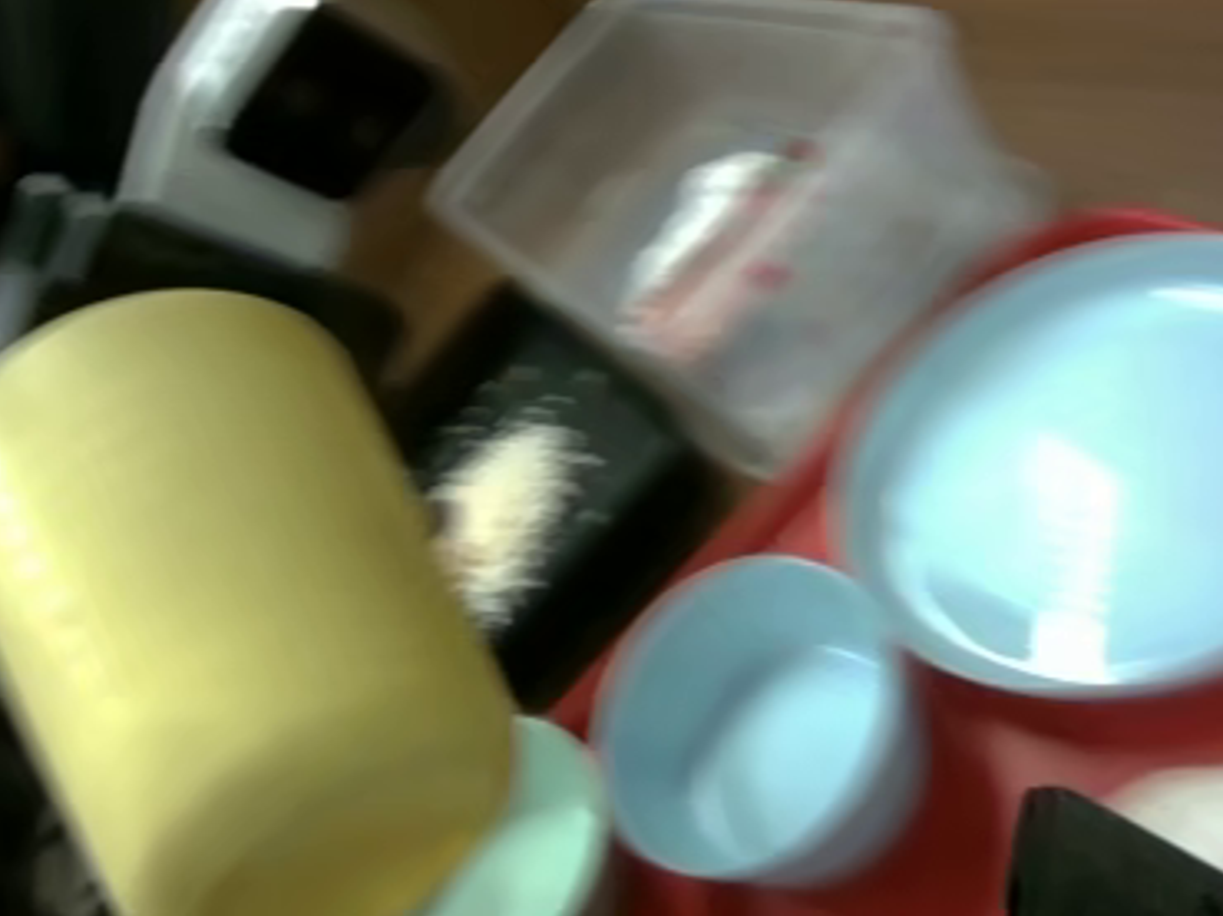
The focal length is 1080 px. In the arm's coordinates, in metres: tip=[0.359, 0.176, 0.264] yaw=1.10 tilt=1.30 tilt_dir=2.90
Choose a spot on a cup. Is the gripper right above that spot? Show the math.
Cup: at (213, 613)
Spot straight below the gripper: below the image
Offset right in the image ≈ -0.041 m
Offset up in the image ≈ 0.039 m
Image right, in the arm's axes = (cos(yaw), sin(yaw)) = (cos(1.10), sin(1.10)) = (0.454, 0.891)
Image up, in the arm's axes = (-sin(yaw), cos(yaw)) = (-0.891, 0.454)
Move = offset right × image right + offset up × image up = -0.041 × (0.454, 0.891) + 0.039 × (-0.891, 0.454) = (-0.053, -0.019) m
New position = tip + move = (0.359, 0.176) + (-0.053, -0.019) = (0.306, 0.157) m
Distance to move = √((-0.053)² + (-0.019)²) = 0.056 m
Lined up (within 0.02 m)? 0.056 ≥ 0.02, so no
